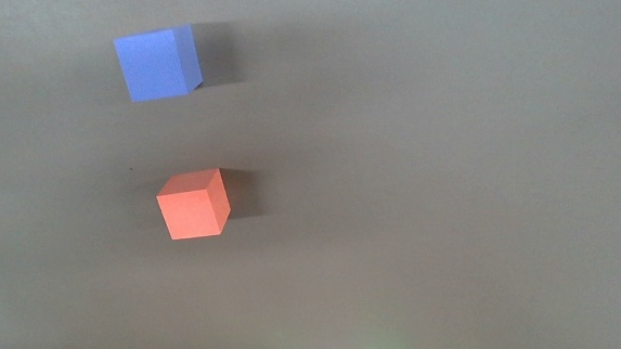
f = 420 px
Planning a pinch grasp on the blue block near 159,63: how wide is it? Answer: I'd say 3.1 inches.
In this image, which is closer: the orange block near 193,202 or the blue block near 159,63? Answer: Going with the blue block.
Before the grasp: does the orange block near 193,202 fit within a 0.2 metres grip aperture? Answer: Yep
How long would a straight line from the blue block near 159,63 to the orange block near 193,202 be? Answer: Close to 6.0 inches.
